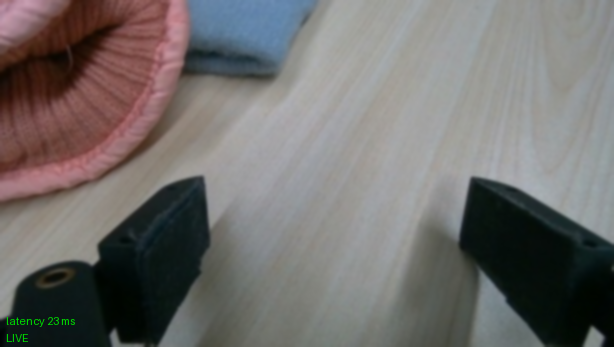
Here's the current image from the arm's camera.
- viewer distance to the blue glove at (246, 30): 12.3 centimetres
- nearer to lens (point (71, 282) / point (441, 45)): point (71, 282)
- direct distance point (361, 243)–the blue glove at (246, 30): 8.9 centimetres
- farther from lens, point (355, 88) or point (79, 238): point (355, 88)
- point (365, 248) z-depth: 10.3 centimetres
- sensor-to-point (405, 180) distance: 11.4 centimetres
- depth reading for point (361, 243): 10.3 centimetres
